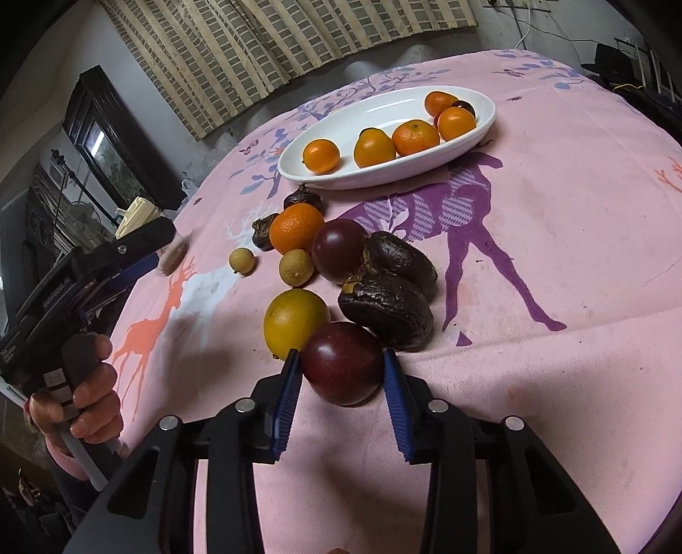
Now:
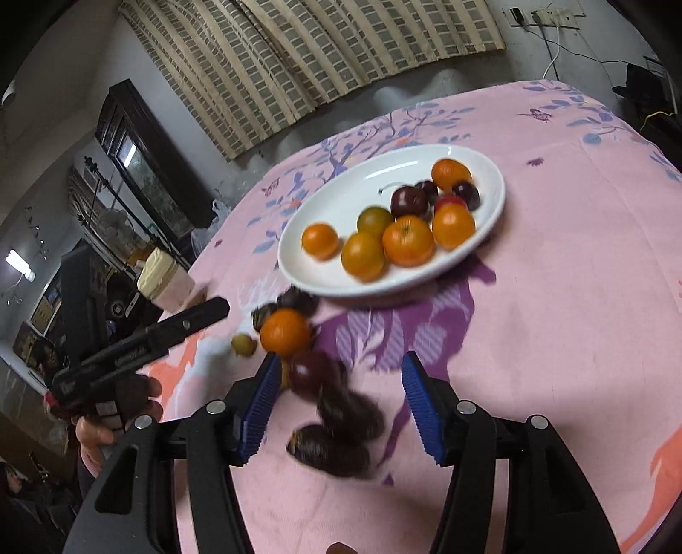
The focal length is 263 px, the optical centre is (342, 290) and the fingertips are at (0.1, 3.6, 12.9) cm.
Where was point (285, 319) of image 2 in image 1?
[299, 209]
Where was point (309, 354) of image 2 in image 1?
[338, 223]
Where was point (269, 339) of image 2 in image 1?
[281, 230]
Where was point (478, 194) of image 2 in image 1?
[473, 109]
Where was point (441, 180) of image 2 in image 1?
[436, 106]
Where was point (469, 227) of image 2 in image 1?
[472, 122]
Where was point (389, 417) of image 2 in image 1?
[440, 276]
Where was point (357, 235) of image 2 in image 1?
[367, 137]
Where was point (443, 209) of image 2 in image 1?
[446, 111]
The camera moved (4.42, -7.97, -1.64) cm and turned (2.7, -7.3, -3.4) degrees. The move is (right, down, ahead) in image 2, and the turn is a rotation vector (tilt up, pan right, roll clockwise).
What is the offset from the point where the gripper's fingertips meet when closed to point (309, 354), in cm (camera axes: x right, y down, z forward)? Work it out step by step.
Match in image 1: (338, 223)
Lens distortion: small
With the camera's turn undone = (338, 223) rotated by (-2.7, 7.3, 3.4) degrees = (375, 237)
Shift in y = 237 - 354 = -117 px
Pixels from centre = 237 - 290 = -53 px
Depth = (focal length * move down - pixels from centre * move ahead) / shift = (263 * (-7.97) - (-53) * (-1.64)) / (-117) = (-2096.11 - 86.92) / (-117) = -2183.03 / (-117) = 18.7 cm
Right of the camera ≈ -2.4 cm
Down from the camera ≈ 4.7 cm
From the fingertips = (right, down, depth) - fingertips = (-2.4, 4.7, 18.7) - (0.1, 3.6, 12.9) = (-2.5, 1.1, 5.8) cm
Would the fingertips close on that exact spot? no
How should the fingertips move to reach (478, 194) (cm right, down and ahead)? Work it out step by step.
Match in image 1: (473, 109)
Lens distortion: too large to triangulate
Estimated depth ≈ 20.7 cm
Right of the camera ≈ 12.5 cm
Down from the camera ≈ -8.9 cm
From the fingertips = (right, down, depth) - fingertips = (12.5, -8.9, 20.7) - (0.1, 3.6, 12.9) = (12.4, -12.5, 7.8) cm
Would the fingertips close on that exact spot? no
